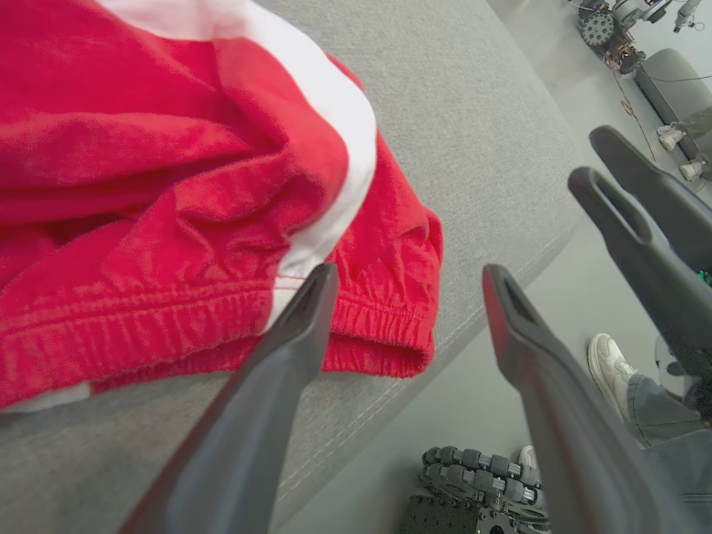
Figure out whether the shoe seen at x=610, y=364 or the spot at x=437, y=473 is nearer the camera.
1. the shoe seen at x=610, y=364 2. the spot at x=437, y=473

2.

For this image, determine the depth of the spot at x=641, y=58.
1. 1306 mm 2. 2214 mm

2.

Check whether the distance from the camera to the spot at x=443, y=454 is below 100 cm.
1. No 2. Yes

2.

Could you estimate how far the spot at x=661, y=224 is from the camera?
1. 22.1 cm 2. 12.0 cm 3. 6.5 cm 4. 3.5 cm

2.

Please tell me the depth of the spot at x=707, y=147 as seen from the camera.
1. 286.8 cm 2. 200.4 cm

2.

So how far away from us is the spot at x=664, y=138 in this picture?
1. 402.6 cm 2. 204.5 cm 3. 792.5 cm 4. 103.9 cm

2.

